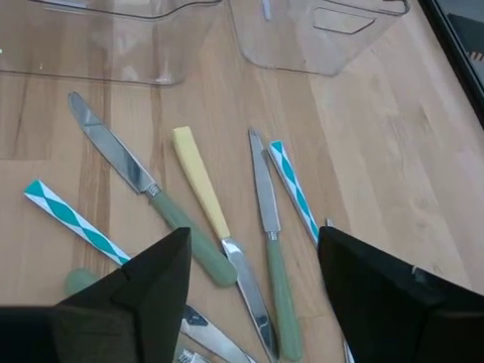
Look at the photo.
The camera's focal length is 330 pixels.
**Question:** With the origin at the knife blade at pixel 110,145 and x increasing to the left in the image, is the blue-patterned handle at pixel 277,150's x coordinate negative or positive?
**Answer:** Negative

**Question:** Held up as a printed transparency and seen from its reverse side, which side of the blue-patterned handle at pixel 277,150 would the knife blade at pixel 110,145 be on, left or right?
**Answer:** Right

